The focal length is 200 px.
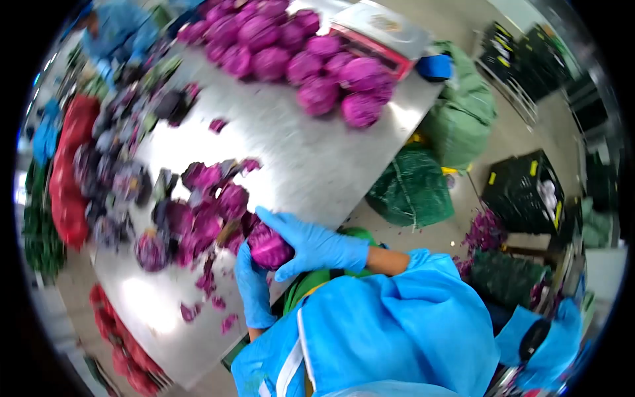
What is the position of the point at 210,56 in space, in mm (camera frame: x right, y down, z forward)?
(-373, -456, 478)

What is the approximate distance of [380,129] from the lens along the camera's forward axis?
536 mm

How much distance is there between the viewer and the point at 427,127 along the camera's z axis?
0.848m

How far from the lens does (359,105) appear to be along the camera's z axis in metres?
0.450

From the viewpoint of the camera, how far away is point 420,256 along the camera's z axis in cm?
32.8

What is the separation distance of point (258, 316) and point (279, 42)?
26.70 inches

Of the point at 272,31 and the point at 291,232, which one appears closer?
the point at 291,232

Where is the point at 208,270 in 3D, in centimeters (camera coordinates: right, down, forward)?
(-31.3, 20.7, 46.2)

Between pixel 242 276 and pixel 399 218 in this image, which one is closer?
pixel 242 276

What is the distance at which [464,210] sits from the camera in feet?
4.318

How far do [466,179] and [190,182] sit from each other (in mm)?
1715

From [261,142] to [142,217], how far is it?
46.8 cm

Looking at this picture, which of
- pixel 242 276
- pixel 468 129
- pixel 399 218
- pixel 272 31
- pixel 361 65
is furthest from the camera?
pixel 399 218

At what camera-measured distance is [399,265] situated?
32.5cm

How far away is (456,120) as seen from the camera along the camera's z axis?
0.613m

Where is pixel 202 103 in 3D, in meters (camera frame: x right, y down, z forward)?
(-0.398, -0.302, 0.535)

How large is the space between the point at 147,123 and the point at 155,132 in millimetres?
62

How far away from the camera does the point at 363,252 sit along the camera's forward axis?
30.2 cm

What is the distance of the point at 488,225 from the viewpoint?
4.211 ft

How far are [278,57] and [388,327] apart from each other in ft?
2.089

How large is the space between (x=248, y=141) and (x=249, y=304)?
413 mm

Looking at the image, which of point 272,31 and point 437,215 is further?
point 437,215

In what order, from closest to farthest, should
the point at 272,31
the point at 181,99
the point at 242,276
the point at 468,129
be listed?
the point at 242,276, the point at 272,31, the point at 181,99, the point at 468,129
